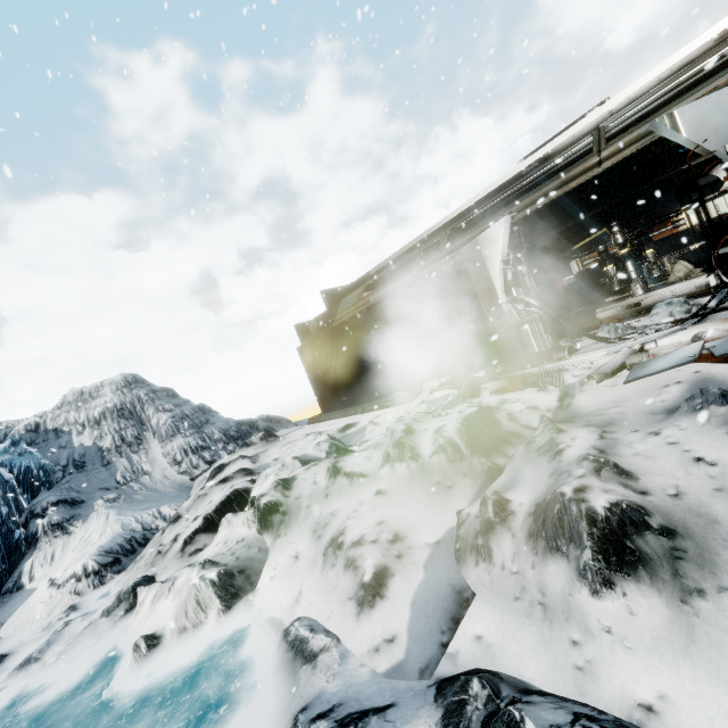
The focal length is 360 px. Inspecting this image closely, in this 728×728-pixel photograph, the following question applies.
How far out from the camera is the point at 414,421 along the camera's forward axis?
18.4 ft

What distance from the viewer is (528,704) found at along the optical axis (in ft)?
6.37

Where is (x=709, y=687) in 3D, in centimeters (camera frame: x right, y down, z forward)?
(181, 170, 191)

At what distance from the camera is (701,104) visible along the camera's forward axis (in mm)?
4445

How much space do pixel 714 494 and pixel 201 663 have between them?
5403 millimetres

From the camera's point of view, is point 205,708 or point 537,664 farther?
point 205,708

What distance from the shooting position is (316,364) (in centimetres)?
1348

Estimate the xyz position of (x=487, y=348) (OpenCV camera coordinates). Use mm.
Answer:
(2850, -355, 8406)

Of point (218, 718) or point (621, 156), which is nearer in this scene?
point (218, 718)

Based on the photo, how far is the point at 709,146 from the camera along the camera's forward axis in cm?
446

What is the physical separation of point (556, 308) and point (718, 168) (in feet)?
40.6

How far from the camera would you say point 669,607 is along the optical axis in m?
2.22

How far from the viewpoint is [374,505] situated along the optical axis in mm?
4730

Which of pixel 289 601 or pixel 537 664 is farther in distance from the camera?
pixel 289 601

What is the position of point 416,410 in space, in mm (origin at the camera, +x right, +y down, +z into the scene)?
(1209, 1053, 8320)

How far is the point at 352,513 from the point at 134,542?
6910mm

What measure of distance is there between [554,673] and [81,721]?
5.27m

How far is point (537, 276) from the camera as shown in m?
15.9

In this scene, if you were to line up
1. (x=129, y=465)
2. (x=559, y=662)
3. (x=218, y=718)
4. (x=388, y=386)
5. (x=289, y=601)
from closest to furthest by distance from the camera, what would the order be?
(x=559, y=662)
(x=218, y=718)
(x=289, y=601)
(x=388, y=386)
(x=129, y=465)

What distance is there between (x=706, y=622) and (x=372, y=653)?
233 centimetres

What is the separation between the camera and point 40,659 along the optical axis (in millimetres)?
5410

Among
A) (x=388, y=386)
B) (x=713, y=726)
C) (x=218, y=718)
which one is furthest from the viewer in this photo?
(x=388, y=386)

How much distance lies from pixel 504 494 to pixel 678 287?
10919 millimetres
